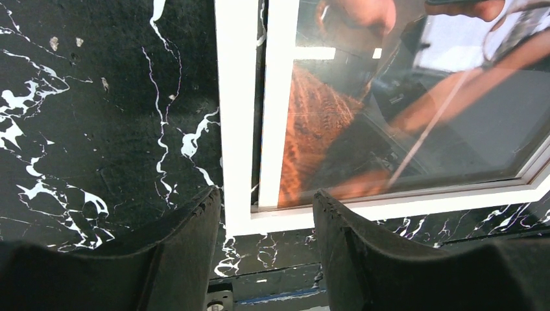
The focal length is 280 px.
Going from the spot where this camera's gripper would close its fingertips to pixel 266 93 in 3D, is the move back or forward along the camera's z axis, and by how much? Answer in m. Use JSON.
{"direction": "forward", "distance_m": 0.031}

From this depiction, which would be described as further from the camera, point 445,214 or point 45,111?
point 445,214

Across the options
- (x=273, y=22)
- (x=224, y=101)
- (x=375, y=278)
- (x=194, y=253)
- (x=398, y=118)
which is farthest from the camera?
(x=398, y=118)

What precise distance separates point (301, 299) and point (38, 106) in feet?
1.231

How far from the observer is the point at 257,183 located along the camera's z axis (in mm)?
235

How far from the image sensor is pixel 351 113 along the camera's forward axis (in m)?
0.209

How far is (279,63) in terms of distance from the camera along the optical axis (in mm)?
168

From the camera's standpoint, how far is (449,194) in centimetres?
29.3

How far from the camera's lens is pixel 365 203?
0.274 m

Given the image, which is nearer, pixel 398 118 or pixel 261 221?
pixel 398 118

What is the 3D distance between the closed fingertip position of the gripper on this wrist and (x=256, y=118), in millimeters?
64

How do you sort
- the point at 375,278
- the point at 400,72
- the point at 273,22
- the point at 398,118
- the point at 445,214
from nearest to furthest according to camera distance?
1. the point at 375,278
2. the point at 273,22
3. the point at 400,72
4. the point at 398,118
5. the point at 445,214

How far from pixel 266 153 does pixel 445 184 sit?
204 millimetres

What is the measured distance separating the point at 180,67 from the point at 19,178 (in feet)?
0.446

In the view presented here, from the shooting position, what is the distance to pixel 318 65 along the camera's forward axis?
0.179 metres

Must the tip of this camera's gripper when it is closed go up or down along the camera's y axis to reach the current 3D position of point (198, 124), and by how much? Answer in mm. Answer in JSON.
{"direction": "up", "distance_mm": 40}

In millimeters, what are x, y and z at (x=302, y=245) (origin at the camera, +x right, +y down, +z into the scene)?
(36, 97, 309)

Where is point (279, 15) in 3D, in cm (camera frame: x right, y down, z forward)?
(0.5, -7.7, 15.1)

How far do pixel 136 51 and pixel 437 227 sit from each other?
0.374 m

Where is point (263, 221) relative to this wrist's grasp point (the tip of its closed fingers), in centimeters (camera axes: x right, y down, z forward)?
(-0.4, 3.9, 9.9)

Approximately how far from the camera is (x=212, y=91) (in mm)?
176

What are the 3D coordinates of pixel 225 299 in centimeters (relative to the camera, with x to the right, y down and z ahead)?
(-5.6, 17.7, 35.1)

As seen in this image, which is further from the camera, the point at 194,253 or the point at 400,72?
the point at 400,72

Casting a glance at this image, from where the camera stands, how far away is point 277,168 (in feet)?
0.739

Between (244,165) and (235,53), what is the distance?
3.31 inches

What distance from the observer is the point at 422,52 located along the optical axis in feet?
0.612

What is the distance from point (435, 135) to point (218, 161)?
183 mm
